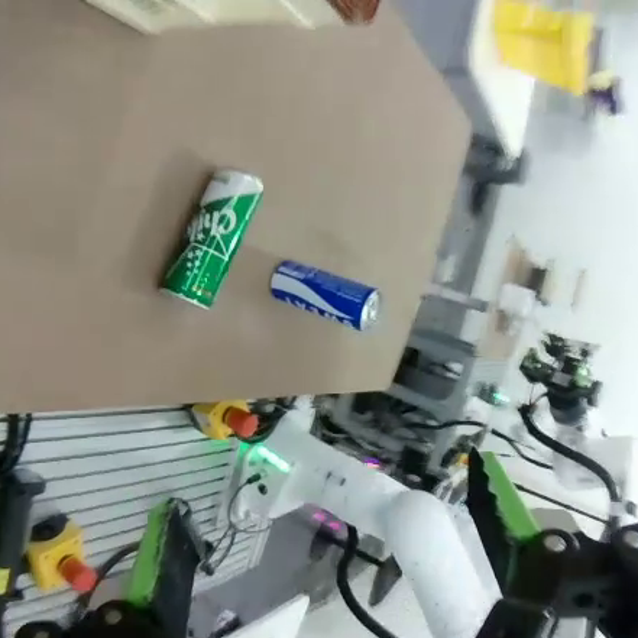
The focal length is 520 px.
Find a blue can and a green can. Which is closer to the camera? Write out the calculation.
Blue can: at (326, 295), depth ≈ 59.5 cm
Green can: at (213, 239), depth ≈ 47.1 cm
Depths: 47.1 < 59.5
Answer: green can
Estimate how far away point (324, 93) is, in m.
0.58
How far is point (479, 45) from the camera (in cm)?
92.0
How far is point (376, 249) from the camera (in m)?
0.83
